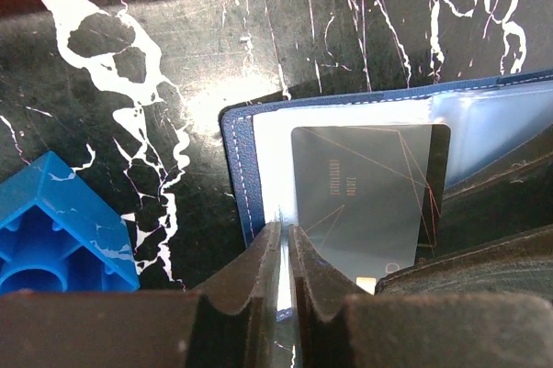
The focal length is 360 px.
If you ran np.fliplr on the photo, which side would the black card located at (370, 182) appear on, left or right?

Left

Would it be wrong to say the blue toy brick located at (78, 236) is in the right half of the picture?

Yes

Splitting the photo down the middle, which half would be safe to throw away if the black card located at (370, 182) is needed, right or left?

Left

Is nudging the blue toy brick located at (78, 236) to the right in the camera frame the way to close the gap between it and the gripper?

Yes

